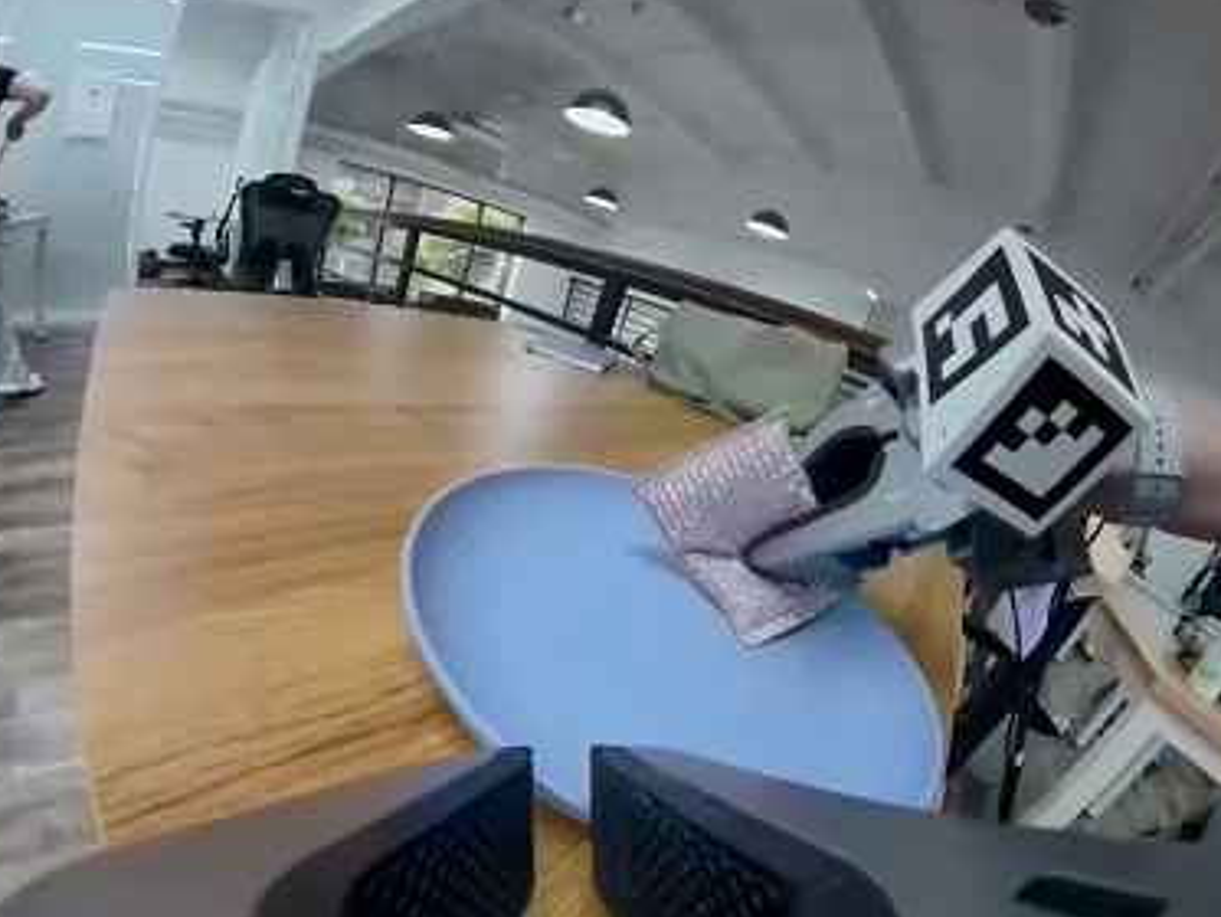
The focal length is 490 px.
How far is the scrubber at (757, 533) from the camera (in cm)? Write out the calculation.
Physical span ≈ 8.3 cm
Opposite edges: (683, 573), (816, 503)
Span in the image = sqrt((816 - 683)^2 + (573 - 503)^2) = 150 px
Depth = focal length * physical span / span in the image = 490 * 8.3 / 150 = 27.1 cm
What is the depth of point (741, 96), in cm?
423.6
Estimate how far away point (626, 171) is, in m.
5.831
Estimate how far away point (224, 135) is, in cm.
409.3
